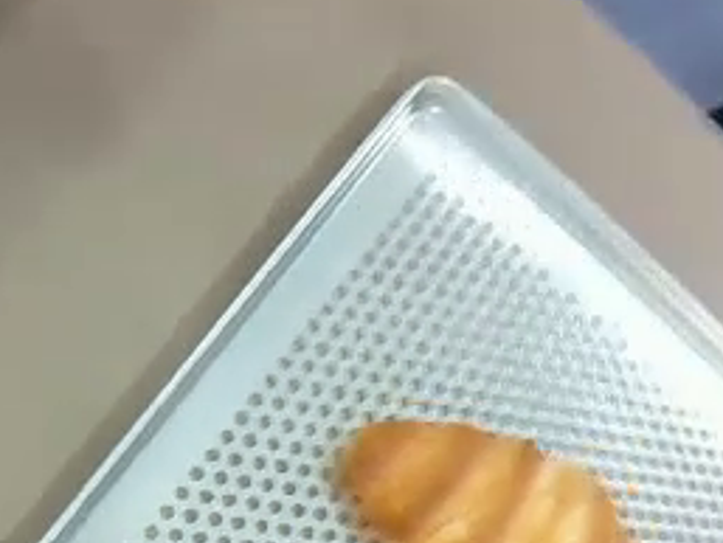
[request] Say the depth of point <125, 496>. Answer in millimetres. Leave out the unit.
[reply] 317
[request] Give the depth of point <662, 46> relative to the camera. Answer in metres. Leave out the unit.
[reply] 1.585
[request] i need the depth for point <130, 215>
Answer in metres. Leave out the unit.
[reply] 0.340
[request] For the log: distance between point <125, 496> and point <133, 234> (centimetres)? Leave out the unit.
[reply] 8.8
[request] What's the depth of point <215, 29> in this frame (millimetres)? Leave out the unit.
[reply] 363
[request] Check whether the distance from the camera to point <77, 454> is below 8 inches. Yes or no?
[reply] no
